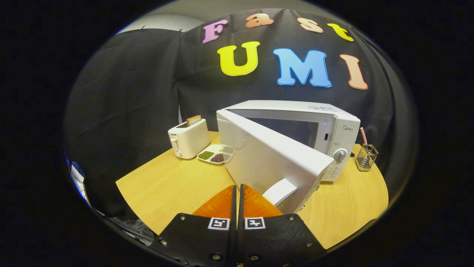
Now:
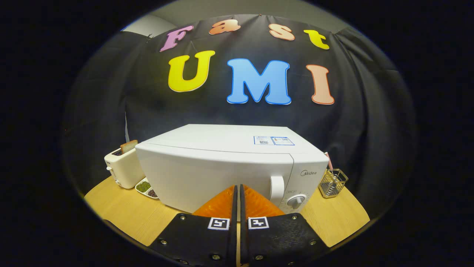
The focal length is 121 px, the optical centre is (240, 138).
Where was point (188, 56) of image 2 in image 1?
[235, 46]
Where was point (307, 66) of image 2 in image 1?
[341, 56]
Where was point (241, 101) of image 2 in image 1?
[290, 83]
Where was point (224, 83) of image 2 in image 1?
[271, 68]
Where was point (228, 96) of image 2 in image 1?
[278, 79]
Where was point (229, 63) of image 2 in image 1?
[274, 52]
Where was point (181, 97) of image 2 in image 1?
[233, 81]
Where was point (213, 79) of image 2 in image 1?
[261, 66]
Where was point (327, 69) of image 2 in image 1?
[358, 59]
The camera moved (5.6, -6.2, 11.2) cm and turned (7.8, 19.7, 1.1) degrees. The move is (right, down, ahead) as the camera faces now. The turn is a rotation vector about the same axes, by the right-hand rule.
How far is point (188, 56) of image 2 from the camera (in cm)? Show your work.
In image 1: (235, 46)
Lens distortion: too large to triangulate
Depth ≈ 54.6 cm
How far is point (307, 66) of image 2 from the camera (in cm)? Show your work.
In image 1: (341, 56)
Lens distortion: too large to triangulate
Depth ≈ 49.6 cm
